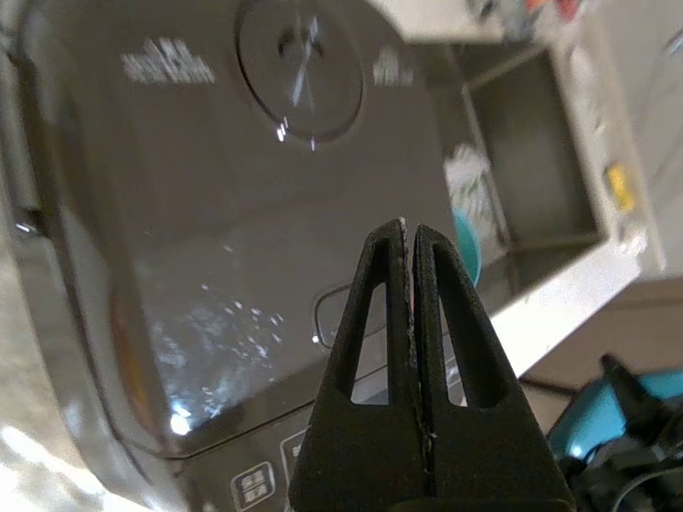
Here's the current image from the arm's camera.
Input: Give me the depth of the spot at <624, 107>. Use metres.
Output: 1.022
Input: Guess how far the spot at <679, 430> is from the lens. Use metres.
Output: 0.476
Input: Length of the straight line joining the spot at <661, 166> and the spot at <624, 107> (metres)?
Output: 0.135
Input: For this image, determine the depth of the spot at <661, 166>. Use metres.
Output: 1.028
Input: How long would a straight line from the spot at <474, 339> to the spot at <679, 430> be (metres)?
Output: 0.491
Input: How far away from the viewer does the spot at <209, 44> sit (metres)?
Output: 0.294
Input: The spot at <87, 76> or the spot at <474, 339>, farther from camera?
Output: spot at <87, 76>
